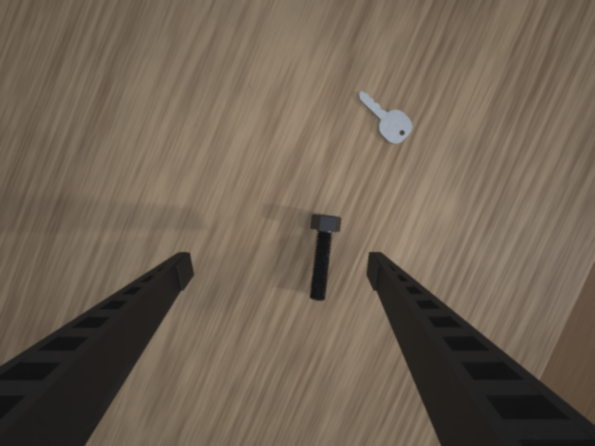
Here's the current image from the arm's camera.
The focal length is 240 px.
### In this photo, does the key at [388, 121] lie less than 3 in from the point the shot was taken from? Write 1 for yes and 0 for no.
0

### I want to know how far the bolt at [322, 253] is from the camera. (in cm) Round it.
17

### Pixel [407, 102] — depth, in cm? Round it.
18

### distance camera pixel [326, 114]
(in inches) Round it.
7

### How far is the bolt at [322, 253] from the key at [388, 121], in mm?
107

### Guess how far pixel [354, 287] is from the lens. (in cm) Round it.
19

